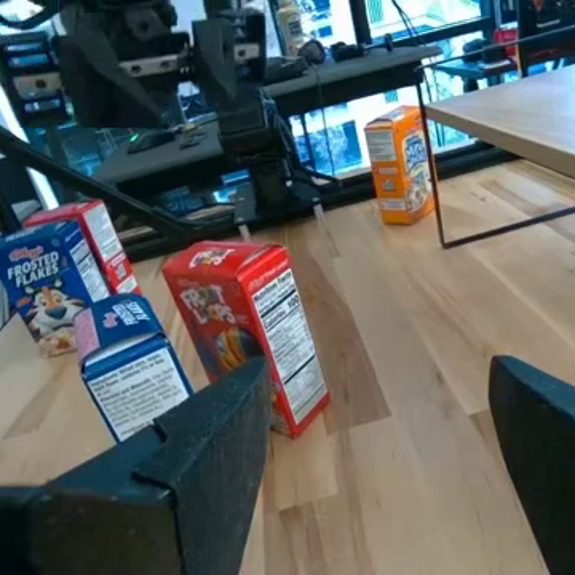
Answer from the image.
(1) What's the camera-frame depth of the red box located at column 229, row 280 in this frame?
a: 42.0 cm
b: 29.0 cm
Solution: b: 29.0 cm
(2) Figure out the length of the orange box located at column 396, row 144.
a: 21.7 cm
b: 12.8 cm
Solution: b: 12.8 cm
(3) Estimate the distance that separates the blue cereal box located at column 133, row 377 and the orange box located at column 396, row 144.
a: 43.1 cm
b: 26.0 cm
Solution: a: 43.1 cm
